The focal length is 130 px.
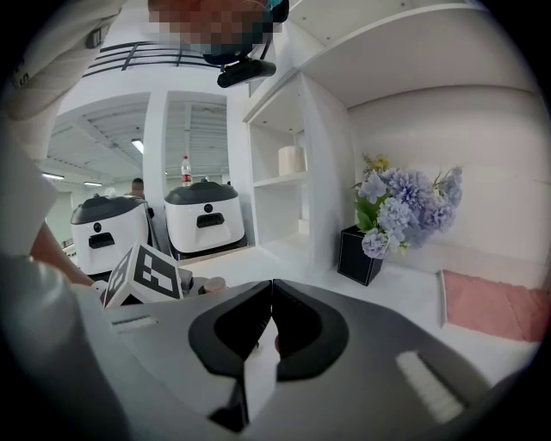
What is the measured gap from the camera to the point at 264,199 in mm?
488

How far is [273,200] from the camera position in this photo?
0.505 m

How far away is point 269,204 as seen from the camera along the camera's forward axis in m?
0.499

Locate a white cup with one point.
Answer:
(292, 160)

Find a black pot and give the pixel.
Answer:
(360, 255)

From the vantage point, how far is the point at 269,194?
49.5 cm

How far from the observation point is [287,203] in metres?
0.541

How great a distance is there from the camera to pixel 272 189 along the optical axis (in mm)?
496

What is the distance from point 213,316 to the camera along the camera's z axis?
56mm

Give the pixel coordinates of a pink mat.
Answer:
(495, 306)

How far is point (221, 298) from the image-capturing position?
6.8 cm
